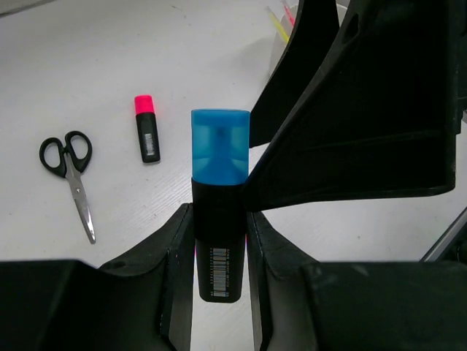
Considering the gripper fingers open to 5.3 centimeters, is the pink-capped marker seen at <147, 129> too wide to fit between them?
[A] No [B] Yes
=> A
Check this for me: is the blue cap seen at <220, 150> narrower than 1.1 centimeters?
[A] Yes [B] No
=> B
Is the black-handled scissors seen at <69, 172> to the right of the pink-capped marker seen at <147, 129> or to the left of it, in the image?
[A] left [B] right
=> A
Is the black-handled scissors seen at <69, 172> farther from or closer to the camera than the blue cap seen at <220, 150>? State which.
[A] farther [B] closer
=> A
